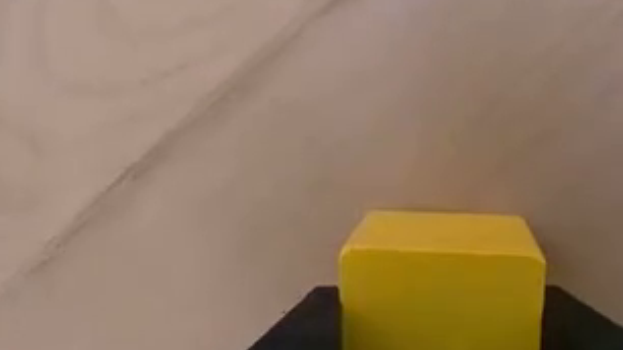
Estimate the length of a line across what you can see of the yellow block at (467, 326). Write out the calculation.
Physical span ≈ 2.8 cm
Endpoints: (343, 320), (540, 330)
Span in pixels = sqrt((540 - 343)^2 + (330 - 320)^2) = 197 px
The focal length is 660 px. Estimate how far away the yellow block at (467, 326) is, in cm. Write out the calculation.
Distance = focal length * physical span / span in pixels = 660 * 2.8 / 197 = 9.4 cm
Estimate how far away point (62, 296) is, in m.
0.137
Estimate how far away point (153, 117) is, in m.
0.127
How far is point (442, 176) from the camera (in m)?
0.122
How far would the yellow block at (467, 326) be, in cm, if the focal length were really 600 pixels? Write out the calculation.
Distance = focal length * physical span / span in pixels = 600 * 2.8 / 197 = 8.5 cm
